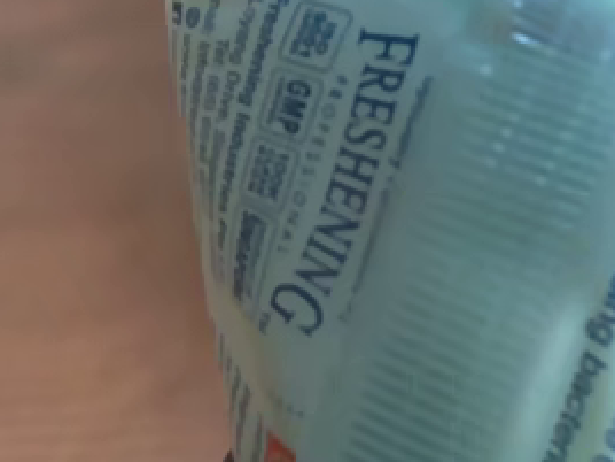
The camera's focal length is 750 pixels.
how far away is point column 212, row 440 from the camera in this shot
A) 0.176 meters B) 0.263 meters C) 0.588 meters D) 0.394 meters
Answer:
D)
What's the range from the camera to point column 166, row 242?
A) 1.108 meters B) 0.430 meters C) 0.690 meters
Answer:
B)
Between point column 37, row 348 and point column 53, row 3, which is at greater depth?
A) point column 37, row 348 B) point column 53, row 3
Answer:
B)
Find the depth of point column 161, row 58.
A) 0.471 meters B) 0.794 meters
Answer:
A)
Estimate depth: point column 3, row 81.
A) 0.249 meters B) 0.882 meters C) 0.469 meters
Answer:
C)
For this image, determine the depth of point column 56, row 364.
A) 0.225 meters B) 0.739 meters C) 0.408 meters D) 1.338 meters
Answer:
C)
